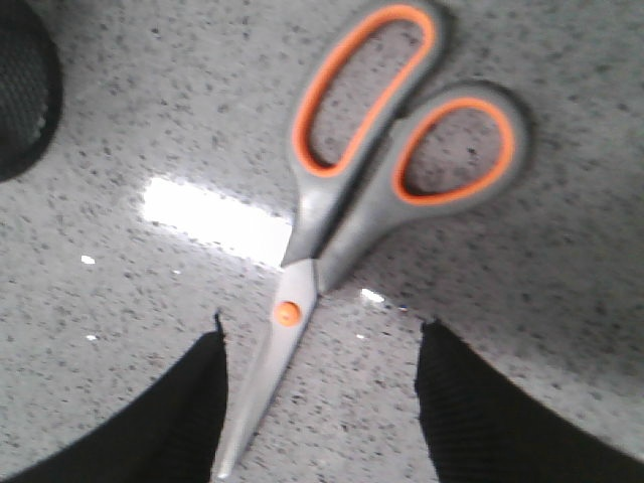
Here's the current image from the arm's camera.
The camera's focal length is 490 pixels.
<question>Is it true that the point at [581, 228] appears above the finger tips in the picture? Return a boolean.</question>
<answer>true</answer>
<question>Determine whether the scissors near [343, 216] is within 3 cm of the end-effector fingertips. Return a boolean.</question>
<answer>false</answer>
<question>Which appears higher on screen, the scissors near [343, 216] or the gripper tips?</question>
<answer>the scissors near [343, 216]</answer>
